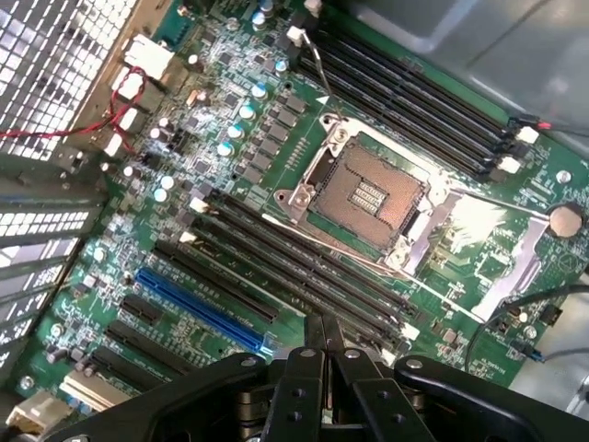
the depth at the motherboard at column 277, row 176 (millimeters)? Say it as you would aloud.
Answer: Two hundred thirty millimetres
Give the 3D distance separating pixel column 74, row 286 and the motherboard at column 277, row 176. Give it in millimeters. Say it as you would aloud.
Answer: One hundred fifty-three millimetres
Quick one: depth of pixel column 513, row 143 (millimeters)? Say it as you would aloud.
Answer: Two hundred thirteen millimetres
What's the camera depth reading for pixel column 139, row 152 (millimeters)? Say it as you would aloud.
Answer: Two hundred thirty-one millimetres
